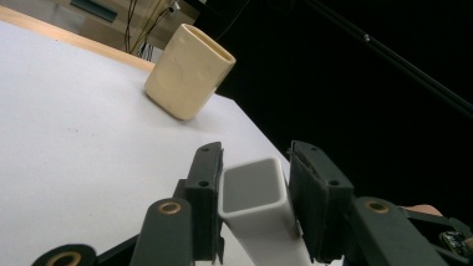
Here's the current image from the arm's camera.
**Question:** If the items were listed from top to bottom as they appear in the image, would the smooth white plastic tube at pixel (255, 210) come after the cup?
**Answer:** Yes

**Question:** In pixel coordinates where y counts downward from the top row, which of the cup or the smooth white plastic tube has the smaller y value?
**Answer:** The cup

